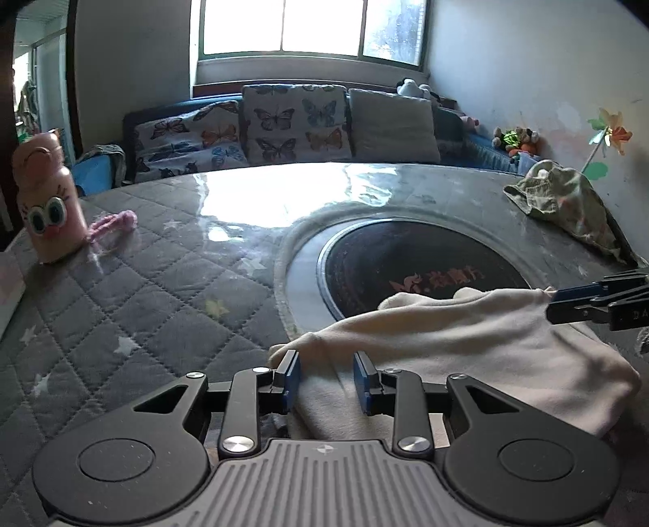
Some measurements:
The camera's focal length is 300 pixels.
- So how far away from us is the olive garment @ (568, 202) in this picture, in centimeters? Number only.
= 41
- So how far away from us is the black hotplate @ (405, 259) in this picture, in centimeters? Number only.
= 30
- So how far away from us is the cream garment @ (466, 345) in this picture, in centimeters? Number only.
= 18
